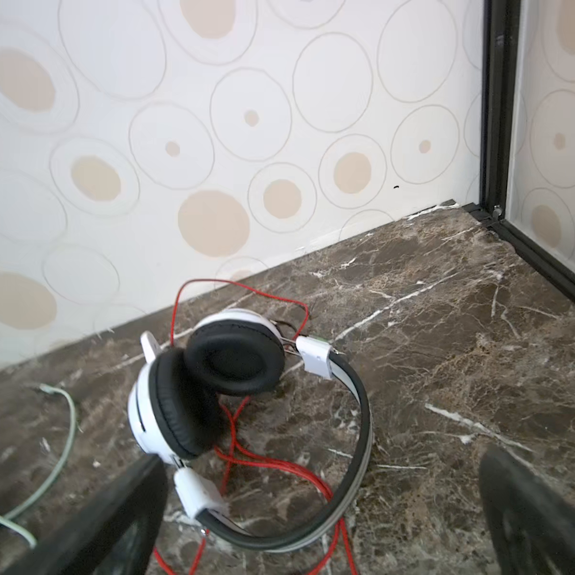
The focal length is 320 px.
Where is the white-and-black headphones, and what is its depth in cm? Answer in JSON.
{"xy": [231, 358], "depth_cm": 32.6}
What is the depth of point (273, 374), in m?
0.333
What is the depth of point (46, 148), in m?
0.402
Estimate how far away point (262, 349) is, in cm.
31.3
